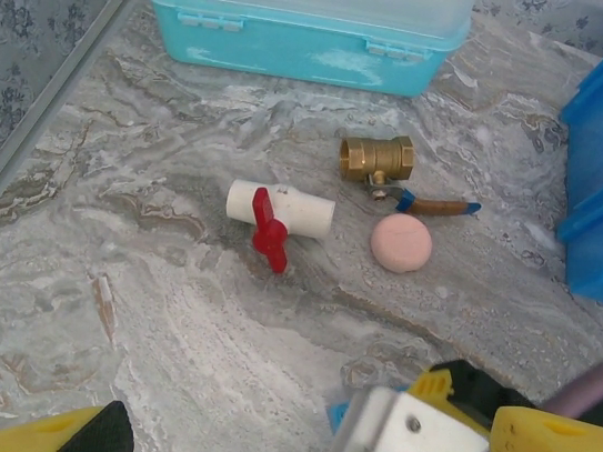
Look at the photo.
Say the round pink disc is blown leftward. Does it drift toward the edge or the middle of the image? the middle
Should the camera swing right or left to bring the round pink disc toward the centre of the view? right
